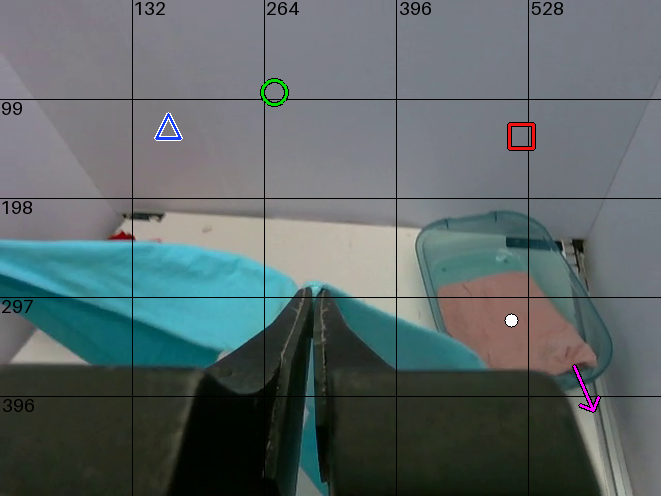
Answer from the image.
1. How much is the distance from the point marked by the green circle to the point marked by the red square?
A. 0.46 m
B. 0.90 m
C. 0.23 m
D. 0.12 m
A
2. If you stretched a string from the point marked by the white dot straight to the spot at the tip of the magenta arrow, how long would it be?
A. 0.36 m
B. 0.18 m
B
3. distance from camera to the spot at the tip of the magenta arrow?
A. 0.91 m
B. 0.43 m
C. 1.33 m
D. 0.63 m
D
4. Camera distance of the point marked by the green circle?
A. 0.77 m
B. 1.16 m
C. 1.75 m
A
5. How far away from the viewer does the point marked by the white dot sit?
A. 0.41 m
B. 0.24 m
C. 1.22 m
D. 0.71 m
D
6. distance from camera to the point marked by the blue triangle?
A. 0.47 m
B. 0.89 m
B
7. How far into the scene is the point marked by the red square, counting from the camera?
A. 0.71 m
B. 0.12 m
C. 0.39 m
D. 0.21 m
A
